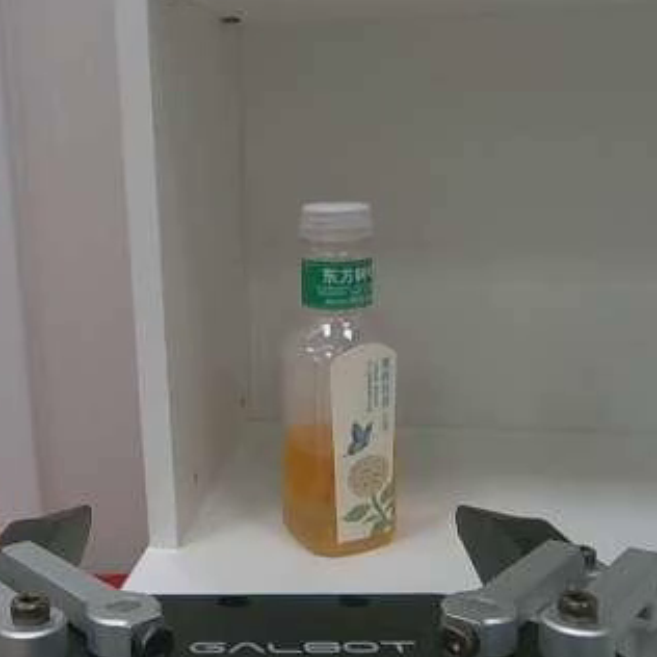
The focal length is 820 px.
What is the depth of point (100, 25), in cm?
67.8
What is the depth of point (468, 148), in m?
0.631
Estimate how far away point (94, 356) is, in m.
0.752
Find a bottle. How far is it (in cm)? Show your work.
Location: (339, 377)
Edges: (339, 204), (339, 554)
Size in pixels = 554 − 204 = 350 px
Actual size ≈ 20.1 cm
Distance from the camera = focal length × actual size / size in pixels = 820 × 20.1 / 350 = 47.1 cm
